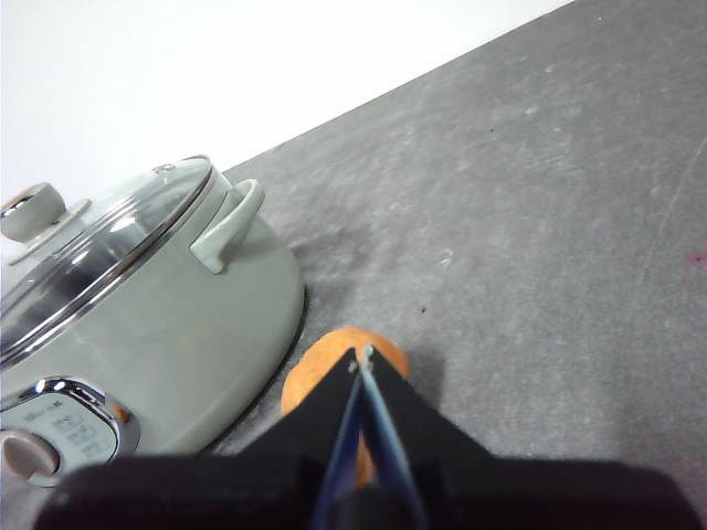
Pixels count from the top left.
How long would a straight line from the pot @ (166, 332) to the point at (447, 319) be?
=> About 173 mm.
ok so the pot @ (166, 332) and the point at (551, 42), which one is further away from the camera in this shot
=> The point at (551, 42).
Could you check which is nearer to the camera, the point at (447, 319) or the point at (359, 18)?
=> The point at (447, 319).
Let me know whether the point at (645, 171) is farther from the camera than 200 mm. Return a boolean.
=> True
I'd like the distance from the camera to the point at (629, 222).
=> About 297 mm.
